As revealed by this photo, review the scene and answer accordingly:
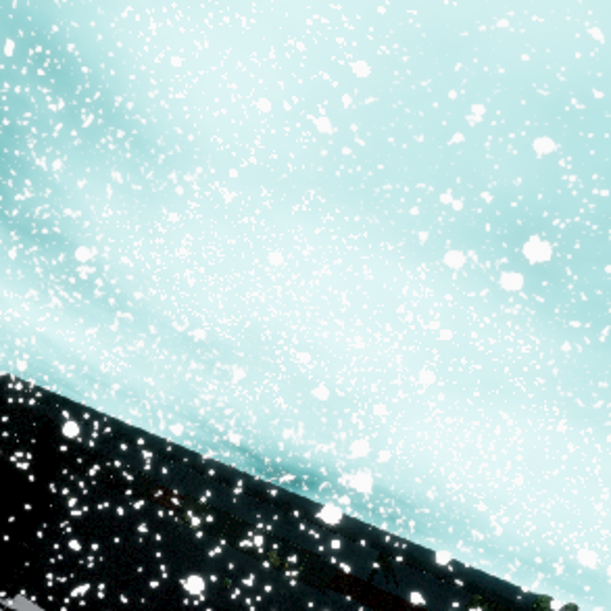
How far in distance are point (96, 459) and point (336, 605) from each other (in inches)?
642

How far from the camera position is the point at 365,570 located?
2917 centimetres

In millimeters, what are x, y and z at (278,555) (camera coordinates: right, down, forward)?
(-1370, 12159, 30754)

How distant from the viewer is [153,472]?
34973 mm

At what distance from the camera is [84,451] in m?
37.0

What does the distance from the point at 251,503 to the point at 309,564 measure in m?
4.32

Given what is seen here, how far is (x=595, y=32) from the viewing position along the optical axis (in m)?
12.4

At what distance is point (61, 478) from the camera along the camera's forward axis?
36.2 m

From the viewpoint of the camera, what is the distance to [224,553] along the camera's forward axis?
103 ft

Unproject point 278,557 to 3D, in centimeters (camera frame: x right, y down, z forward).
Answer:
(-137, 1225, 3071)

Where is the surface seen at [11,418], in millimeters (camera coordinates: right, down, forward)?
(-13661, 5272, 28809)

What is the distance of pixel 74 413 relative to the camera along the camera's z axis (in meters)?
38.4

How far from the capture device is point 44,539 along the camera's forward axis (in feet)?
113

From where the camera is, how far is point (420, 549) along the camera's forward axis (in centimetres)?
2924

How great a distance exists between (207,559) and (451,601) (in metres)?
11.5

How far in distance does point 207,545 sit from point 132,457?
286 inches
